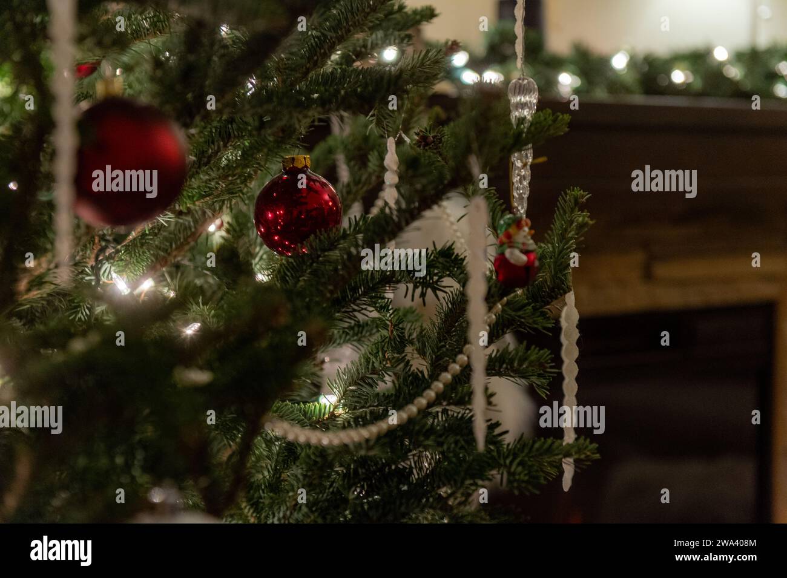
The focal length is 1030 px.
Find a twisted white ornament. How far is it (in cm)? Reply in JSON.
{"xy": [569, 376], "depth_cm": 69.4}
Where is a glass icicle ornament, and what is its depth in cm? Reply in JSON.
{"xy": [521, 158], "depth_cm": 72.8}
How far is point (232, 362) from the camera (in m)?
0.49
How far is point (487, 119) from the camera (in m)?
0.51
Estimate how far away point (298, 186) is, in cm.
69.7
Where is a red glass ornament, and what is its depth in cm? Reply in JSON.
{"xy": [128, 155], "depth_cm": 55.0}
